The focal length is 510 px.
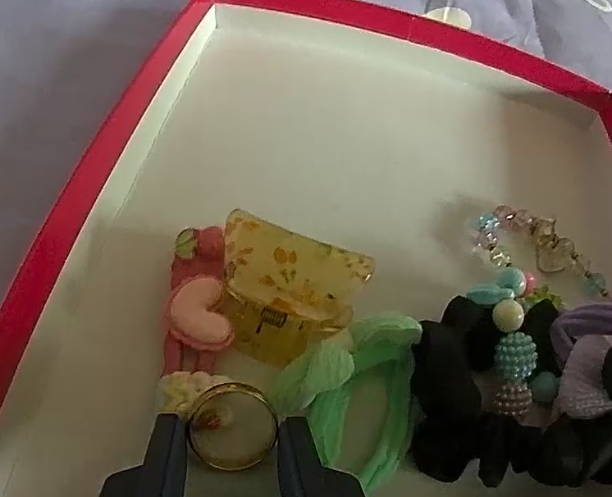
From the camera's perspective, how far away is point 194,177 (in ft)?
0.57

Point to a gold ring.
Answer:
(229,394)

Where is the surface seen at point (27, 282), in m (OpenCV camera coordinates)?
(-0.071, 0.008, 0.115)

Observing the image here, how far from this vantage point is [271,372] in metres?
0.14

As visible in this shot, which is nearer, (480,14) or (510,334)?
(510,334)

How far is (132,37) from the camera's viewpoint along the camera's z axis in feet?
0.71

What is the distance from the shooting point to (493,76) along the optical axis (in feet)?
0.77

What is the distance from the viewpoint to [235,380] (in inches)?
5.20

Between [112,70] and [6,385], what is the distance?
0.485 feet

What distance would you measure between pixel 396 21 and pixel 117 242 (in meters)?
0.17

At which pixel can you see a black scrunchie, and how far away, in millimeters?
(450, 396), 122 millimeters

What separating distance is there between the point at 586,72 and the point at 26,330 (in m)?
0.32

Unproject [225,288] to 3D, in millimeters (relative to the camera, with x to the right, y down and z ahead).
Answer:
(-21, 11, 134)

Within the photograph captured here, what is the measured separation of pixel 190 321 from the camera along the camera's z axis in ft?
0.43

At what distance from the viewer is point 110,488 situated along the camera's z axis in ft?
0.27

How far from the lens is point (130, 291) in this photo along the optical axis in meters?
0.14

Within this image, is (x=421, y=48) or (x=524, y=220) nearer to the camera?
(x=524, y=220)

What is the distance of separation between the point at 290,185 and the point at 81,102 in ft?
0.31

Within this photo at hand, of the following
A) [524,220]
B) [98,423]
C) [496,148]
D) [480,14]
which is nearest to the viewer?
[98,423]
